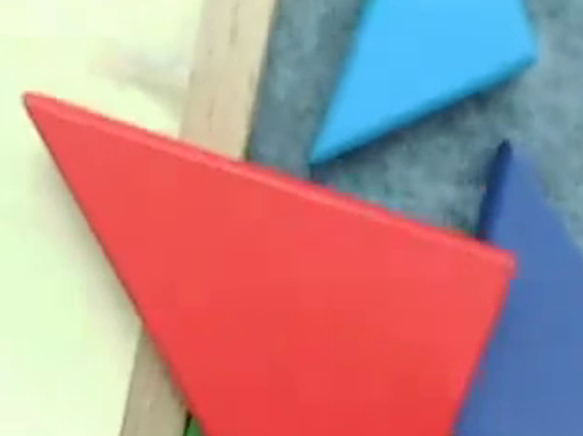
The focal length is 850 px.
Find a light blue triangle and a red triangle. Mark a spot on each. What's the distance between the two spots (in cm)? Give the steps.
Light blue triangle: at (446, 31), depth: about 11.8 cm
Red triangle: at (319, 323), depth: about 11.9 cm
Offset in the image plane: about 4.4 cm
Depth offset = 11.9 - 11.8 = 0.1 cm
Distance = sqrt(offset in the image plane^2 + depth offset^2) = sqrt(4.4^2 + 0.1^2) = 4.4 cm
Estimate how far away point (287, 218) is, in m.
0.113
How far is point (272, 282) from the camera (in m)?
0.118
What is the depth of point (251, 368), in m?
0.122
